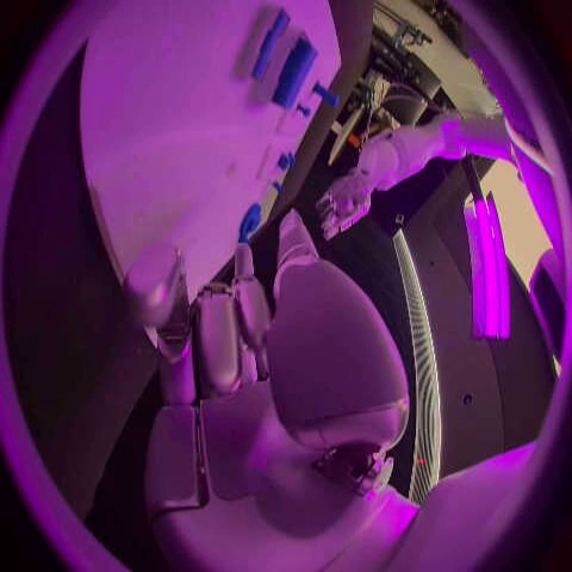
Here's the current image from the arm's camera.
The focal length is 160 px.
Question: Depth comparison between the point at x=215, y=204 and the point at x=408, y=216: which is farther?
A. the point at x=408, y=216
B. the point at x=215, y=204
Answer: A. the point at x=408, y=216

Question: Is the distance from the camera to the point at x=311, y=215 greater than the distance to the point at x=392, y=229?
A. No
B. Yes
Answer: A. No

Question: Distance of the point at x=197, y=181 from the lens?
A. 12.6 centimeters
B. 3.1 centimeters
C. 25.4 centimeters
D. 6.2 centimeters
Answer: A. 12.6 centimeters

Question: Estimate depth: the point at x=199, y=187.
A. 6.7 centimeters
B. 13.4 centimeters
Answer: B. 13.4 centimeters

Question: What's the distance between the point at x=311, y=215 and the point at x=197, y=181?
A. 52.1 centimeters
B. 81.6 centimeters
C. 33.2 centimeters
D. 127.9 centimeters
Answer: D. 127.9 centimeters

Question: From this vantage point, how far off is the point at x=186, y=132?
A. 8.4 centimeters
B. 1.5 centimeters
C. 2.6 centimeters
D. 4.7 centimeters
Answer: A. 8.4 centimeters

